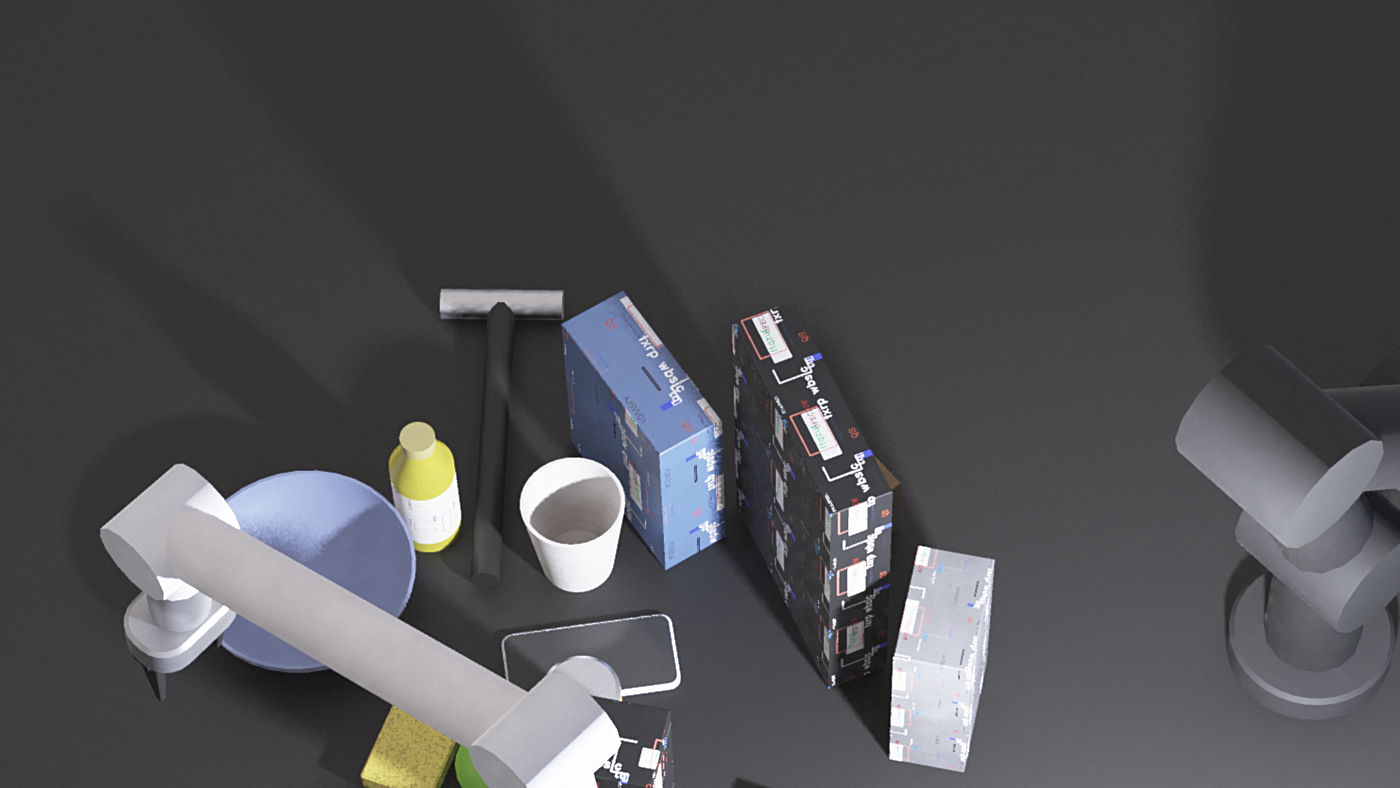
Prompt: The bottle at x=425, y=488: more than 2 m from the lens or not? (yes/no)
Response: yes

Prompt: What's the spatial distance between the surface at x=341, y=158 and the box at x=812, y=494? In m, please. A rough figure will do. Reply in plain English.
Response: The distance is about 0.7 m.

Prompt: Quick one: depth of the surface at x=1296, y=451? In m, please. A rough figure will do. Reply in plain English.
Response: Roughly 3.2 m from the viewpoint.

